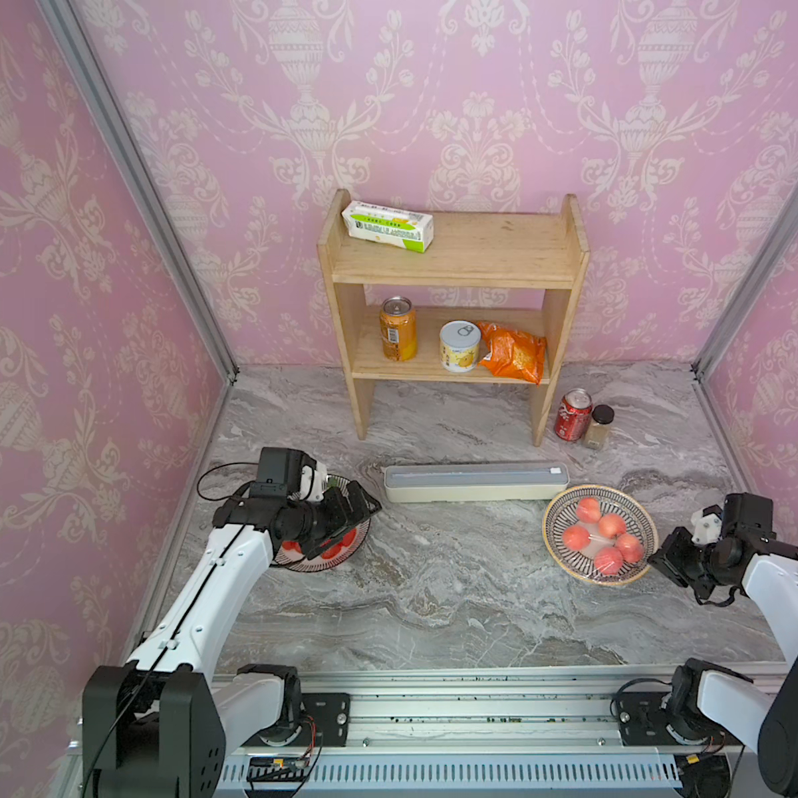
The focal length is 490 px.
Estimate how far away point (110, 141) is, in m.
0.82
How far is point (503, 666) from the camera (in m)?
0.81
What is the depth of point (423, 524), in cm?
96.4
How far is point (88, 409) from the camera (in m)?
0.78
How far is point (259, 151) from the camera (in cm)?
86.4
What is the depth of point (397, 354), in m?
0.92
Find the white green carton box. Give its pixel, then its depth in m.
(411, 230), 0.773 m
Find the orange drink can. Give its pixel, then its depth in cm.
(398, 320), 86.6 cm
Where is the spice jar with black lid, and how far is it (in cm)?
(597, 437), 104.0 cm
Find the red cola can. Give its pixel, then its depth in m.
(572, 417), 1.026 m
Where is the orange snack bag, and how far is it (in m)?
(511, 353), 0.891 m
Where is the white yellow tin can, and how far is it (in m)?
(459, 340), 0.902 m
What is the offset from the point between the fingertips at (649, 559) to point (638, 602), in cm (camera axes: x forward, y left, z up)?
-0.2, 2.0, -7.4
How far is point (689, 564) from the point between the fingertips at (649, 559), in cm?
12.1
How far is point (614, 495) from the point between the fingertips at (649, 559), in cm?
14.1
